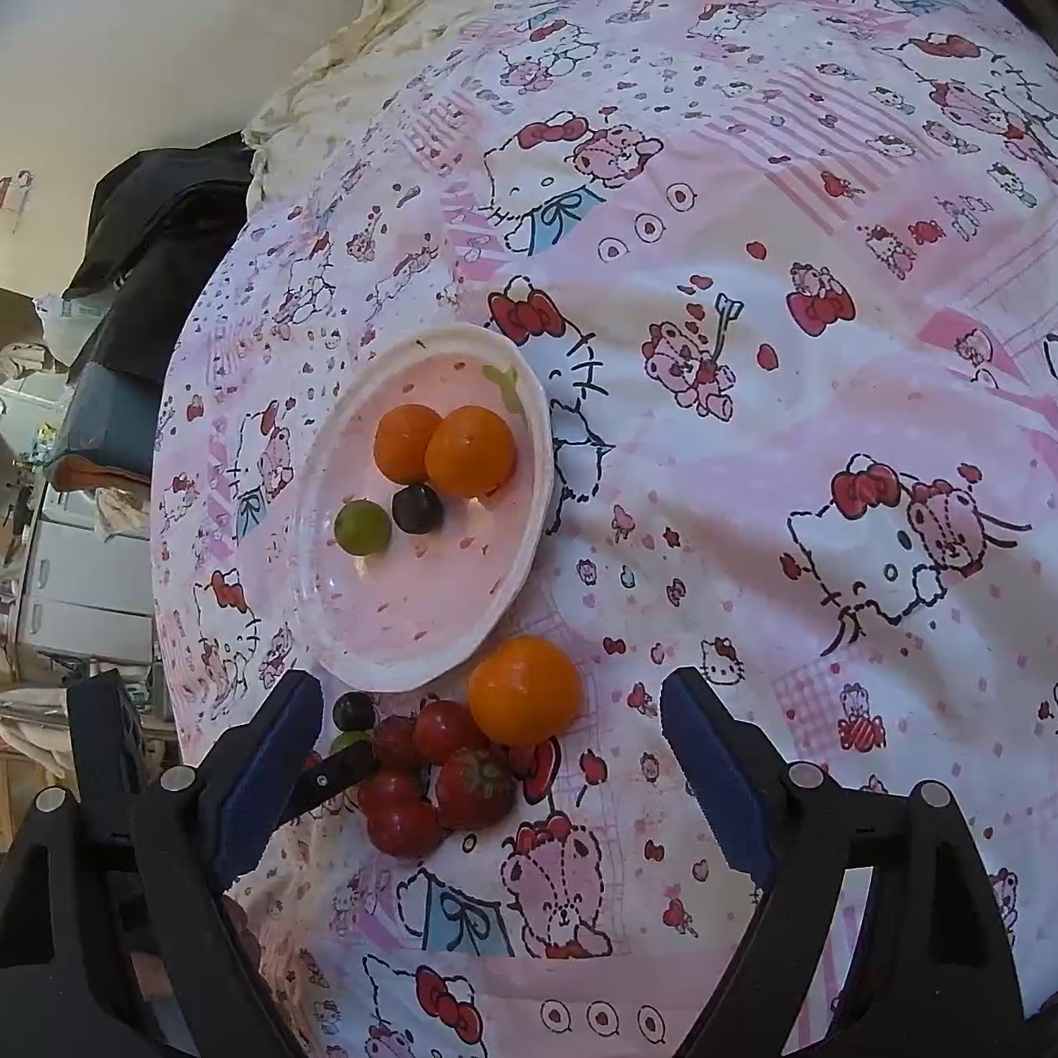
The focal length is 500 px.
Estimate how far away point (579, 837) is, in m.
0.16
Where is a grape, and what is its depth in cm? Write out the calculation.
Position in the image: (364, 531)
Endpoints: (362, 500), (362, 555)
Size in the image = 555 - 500 = 55 px
Actual size ~ 3.1 cm
Distance = focal length * actual size / size in the image = 500 * 3.1 / 55 = 28.2 cm
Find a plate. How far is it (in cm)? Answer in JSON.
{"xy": [395, 618], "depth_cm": 26.9}
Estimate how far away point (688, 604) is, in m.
0.16
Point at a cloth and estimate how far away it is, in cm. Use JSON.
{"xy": [838, 339], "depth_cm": 13.7}
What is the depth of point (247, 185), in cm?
83.7
